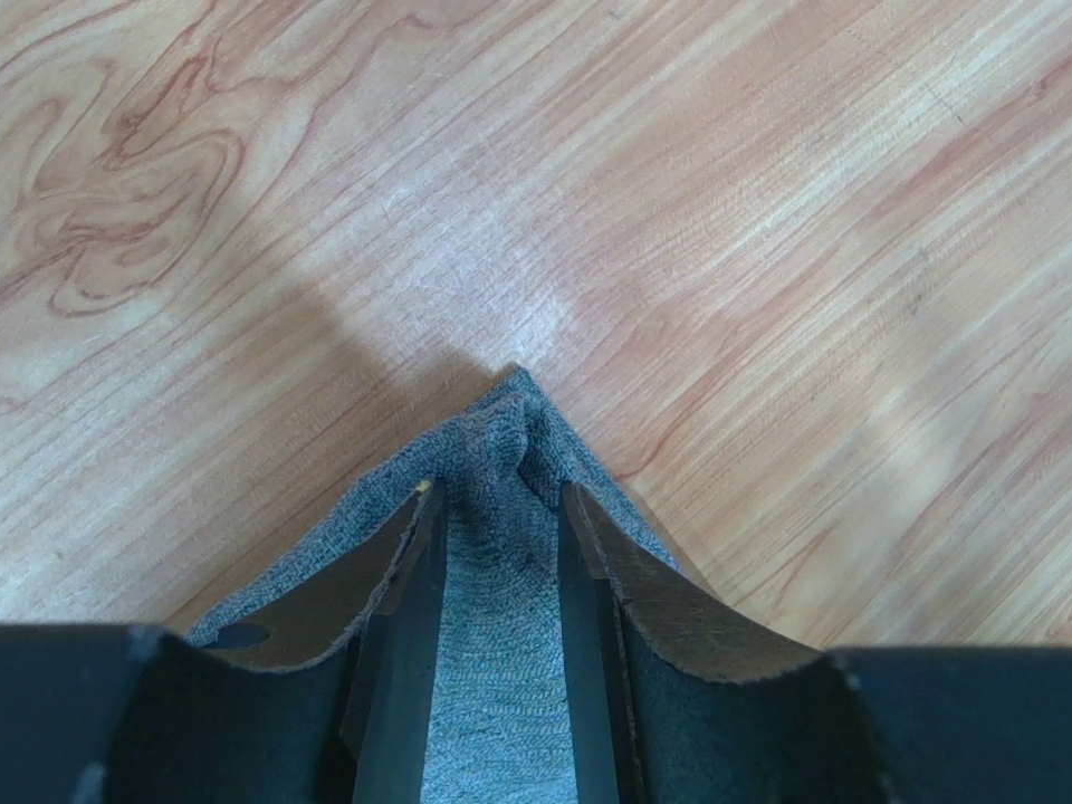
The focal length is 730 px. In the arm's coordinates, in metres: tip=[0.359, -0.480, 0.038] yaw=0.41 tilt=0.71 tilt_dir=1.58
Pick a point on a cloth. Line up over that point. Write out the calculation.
Cloth: pixel (503, 450)
Spot straight below the gripper: (480, 477)
Error right in the image ≈ 0.005 m
Error up in the image ≈ 0.006 m
Image right, in the arm's axes = (cos(yaw), sin(yaw)) = (cos(0.41), sin(0.41)) = (0.917, 0.399)
Image up, in the arm's axes = (-sin(yaw), cos(yaw)) = (-0.399, 0.917)
Move = error right * image right + error up * image up = 0.005 * (0.917, 0.399) + 0.006 * (-0.399, 0.917) = (0.002, 0.007) m
New position = tip + move = (0.359, -0.480) + (0.002, 0.007) = (0.361, -0.473) m
Distance to move = sqrt(0.002^2 + 0.007^2) = 0.007 m
Lined up already (within 0.02 m)? 0.007 < 0.02, so yes
